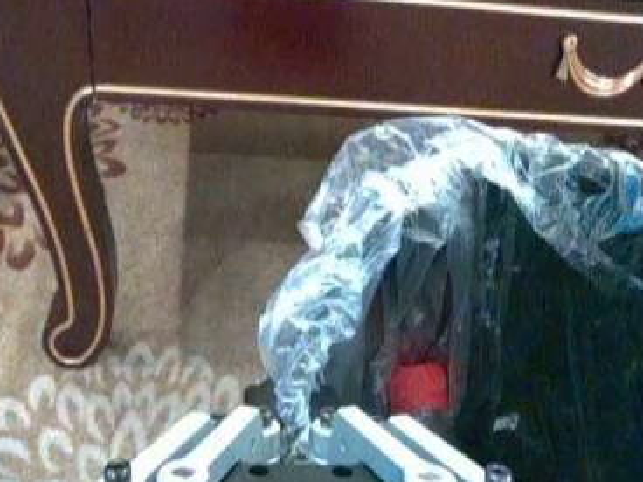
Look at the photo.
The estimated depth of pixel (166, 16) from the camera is 54.8 centimetres.
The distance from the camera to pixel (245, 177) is 108.9 centimetres.
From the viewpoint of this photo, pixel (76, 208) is 63.0 centimetres away.
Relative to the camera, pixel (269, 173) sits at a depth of 110.8 centimetres.
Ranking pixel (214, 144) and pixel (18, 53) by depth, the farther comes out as pixel (214, 144).
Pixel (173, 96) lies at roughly 58.7 centimetres from the camera.
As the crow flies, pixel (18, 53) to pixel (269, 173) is 60.8 centimetres.
